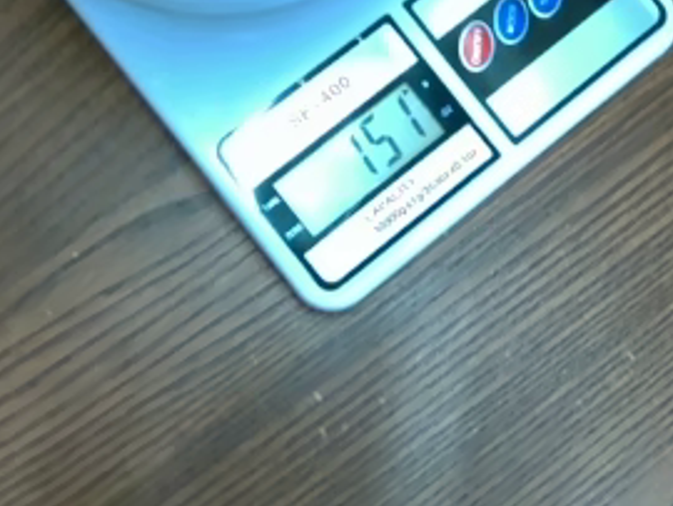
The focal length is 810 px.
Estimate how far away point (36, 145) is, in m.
0.261
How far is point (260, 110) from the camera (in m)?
0.244
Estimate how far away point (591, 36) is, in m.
0.254
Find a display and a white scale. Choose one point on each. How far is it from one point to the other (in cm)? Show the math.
Display: at (365, 153), depth ≈ 24.4 cm
White scale: at (365, 78), depth ≈ 24.7 cm
Gap across the image ≈ 2.3 cm
Depth gap = 24.7 - 24.4 = 0.3 cm
Total distance = √(gap across the image² + depth gap²) = √(2.3² + 0.3²) = 2.3 cm
